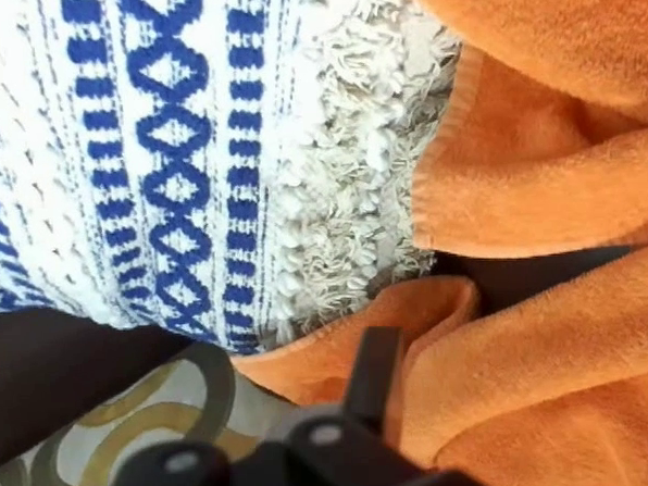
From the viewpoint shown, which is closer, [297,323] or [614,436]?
[614,436]

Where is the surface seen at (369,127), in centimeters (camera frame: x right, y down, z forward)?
(2.6, -6.4, 44.7)

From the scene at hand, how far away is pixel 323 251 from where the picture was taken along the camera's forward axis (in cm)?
50.4

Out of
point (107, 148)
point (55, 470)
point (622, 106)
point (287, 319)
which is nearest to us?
point (622, 106)

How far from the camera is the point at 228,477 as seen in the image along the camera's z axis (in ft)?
0.37

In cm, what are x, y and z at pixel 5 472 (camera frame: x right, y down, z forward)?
(-23.8, 17.6, 65.5)

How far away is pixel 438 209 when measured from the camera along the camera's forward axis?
0.37 meters

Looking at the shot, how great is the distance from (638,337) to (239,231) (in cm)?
24.9

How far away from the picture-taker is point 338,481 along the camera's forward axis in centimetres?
10.5

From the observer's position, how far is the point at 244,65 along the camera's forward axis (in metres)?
0.42

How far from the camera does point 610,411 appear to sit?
0.39 m

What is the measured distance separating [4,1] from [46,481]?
370 millimetres

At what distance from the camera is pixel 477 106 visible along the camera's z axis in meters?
0.38

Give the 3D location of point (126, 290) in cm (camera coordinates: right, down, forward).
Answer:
(-12.6, 3.2, 55.1)

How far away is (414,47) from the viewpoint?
410mm

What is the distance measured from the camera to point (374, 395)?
129 millimetres

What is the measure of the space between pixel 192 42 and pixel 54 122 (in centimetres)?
8.7

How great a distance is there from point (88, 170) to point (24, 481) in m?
0.29

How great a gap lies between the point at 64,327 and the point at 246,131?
28.5 cm

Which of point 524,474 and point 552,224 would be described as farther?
point 524,474

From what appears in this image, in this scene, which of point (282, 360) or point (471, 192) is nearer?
point (471, 192)

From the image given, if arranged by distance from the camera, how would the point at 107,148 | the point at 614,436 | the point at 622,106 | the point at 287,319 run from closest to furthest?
1. the point at 622,106
2. the point at 614,436
3. the point at 107,148
4. the point at 287,319

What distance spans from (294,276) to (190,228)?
6.8 cm
